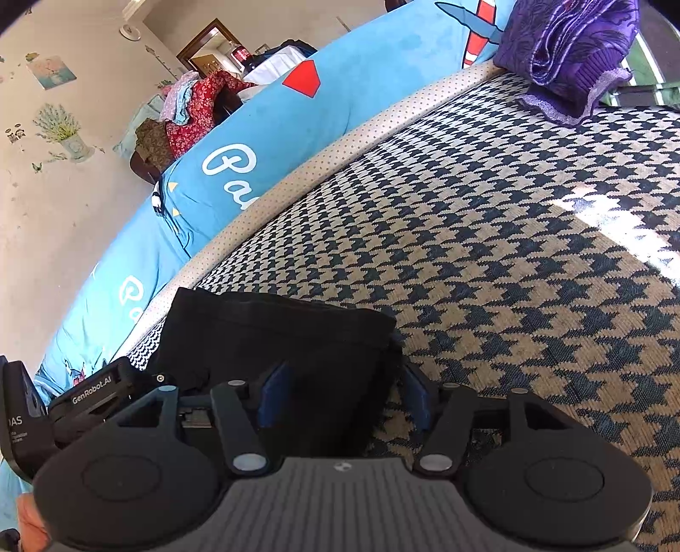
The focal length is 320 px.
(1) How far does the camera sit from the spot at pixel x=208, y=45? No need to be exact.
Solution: 2.88 meters.
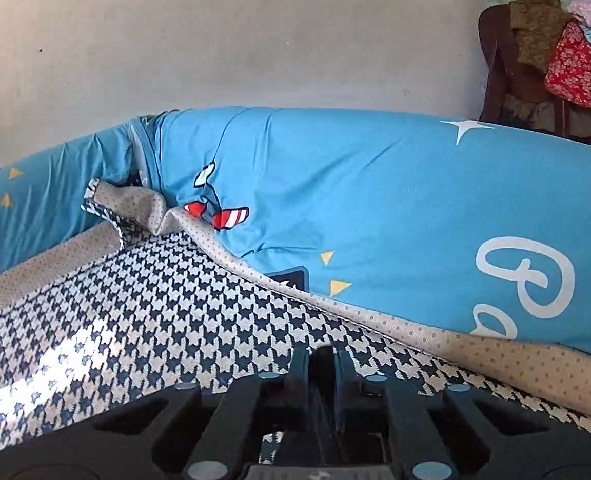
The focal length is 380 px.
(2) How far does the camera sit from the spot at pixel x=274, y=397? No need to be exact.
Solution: 0.09 meters.
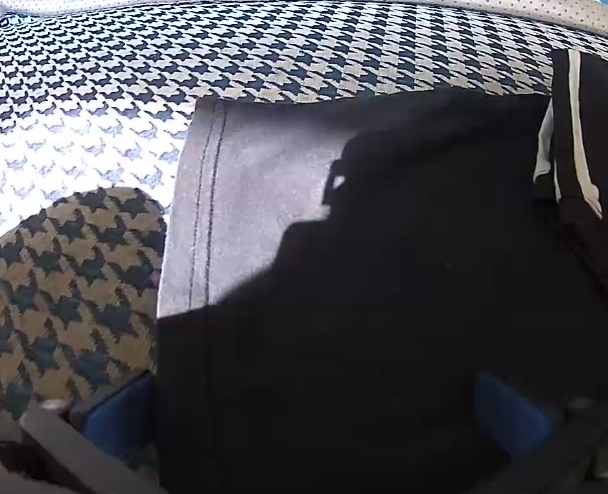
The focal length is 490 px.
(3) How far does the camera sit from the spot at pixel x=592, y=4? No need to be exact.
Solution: 0.40 meters.
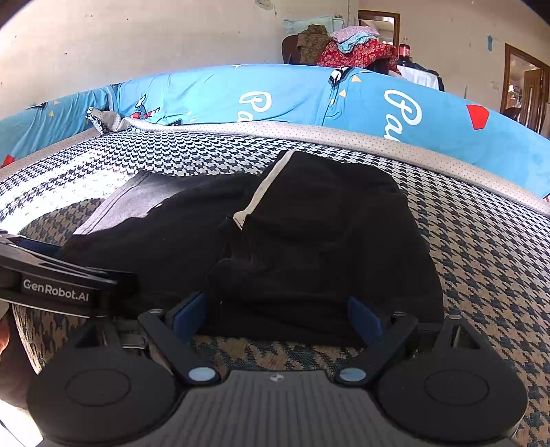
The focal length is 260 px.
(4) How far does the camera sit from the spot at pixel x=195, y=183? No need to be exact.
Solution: 0.29 meters.
